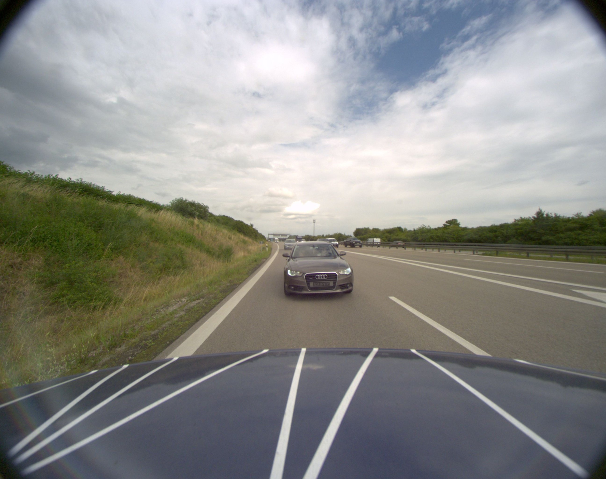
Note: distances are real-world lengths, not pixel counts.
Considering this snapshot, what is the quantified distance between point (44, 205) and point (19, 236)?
3.83 metres

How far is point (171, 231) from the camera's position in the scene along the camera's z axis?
55.5ft

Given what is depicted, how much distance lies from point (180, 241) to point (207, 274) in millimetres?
5792

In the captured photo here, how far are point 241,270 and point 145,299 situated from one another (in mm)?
5154

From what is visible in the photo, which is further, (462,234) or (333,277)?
(462,234)

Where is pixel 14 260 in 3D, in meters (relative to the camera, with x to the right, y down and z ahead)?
(-7.92, 0.50, 5.83)

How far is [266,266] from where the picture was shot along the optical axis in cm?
1320

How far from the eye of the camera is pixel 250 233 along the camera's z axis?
64.2m

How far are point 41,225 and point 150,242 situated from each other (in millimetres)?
5109

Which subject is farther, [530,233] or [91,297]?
[530,233]

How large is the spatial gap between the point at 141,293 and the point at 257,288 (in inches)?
170

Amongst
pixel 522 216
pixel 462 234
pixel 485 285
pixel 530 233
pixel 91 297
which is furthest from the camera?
pixel 522 216

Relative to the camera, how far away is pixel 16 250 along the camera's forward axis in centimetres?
610

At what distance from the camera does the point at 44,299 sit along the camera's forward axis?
5.45 meters

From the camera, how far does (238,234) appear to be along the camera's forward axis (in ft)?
152

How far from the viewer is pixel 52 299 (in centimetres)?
538

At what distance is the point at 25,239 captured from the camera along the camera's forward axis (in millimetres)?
6429

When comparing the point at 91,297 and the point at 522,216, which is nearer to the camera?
the point at 91,297

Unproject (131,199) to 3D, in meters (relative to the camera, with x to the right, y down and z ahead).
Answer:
(-19.94, -4.82, 24.50)

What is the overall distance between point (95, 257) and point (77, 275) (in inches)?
92.1

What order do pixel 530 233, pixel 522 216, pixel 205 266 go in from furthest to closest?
pixel 522 216
pixel 530 233
pixel 205 266

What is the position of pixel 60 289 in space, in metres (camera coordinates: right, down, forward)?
(-6.47, 1.26, 5.65)

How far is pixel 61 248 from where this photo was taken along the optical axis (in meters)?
6.89
